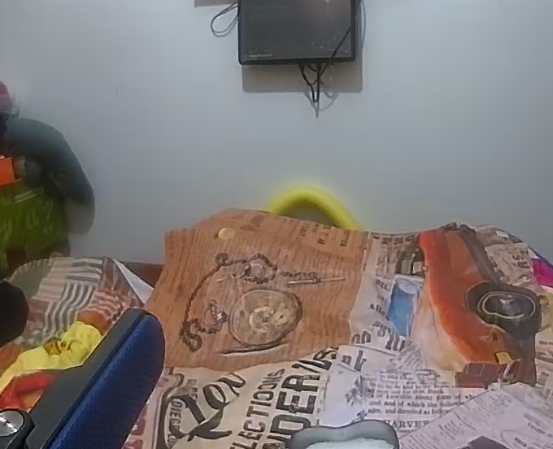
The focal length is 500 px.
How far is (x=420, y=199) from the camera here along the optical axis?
165.6 cm

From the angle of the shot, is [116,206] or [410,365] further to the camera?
[116,206]

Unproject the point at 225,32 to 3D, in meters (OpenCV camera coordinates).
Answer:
(-0.192, -0.654, 1.645)

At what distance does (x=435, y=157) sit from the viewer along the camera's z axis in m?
1.60

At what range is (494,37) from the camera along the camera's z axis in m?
1.43

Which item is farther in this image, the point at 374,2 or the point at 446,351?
the point at 374,2

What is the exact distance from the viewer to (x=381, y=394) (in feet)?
1.73

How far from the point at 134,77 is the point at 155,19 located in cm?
23.0

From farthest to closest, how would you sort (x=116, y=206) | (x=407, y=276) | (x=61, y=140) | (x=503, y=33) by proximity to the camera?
(x=116, y=206), (x=61, y=140), (x=503, y=33), (x=407, y=276)

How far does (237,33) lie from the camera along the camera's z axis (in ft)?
5.39

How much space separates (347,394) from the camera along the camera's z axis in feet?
1.75

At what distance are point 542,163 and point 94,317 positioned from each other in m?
1.45

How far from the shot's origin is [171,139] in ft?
5.93

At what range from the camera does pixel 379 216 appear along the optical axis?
5.615 feet

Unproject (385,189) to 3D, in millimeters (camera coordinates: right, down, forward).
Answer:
(370, -119, 1675)

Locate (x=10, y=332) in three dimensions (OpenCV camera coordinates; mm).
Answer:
(-86, 35, 143)

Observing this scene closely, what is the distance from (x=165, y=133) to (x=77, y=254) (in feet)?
2.29

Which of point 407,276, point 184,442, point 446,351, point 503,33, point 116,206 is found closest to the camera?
point 184,442

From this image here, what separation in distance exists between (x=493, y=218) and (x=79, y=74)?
1.65 metres

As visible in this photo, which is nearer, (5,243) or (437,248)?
(437,248)

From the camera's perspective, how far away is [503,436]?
423 millimetres

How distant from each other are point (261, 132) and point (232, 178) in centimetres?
20.2

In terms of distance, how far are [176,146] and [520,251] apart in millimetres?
1280
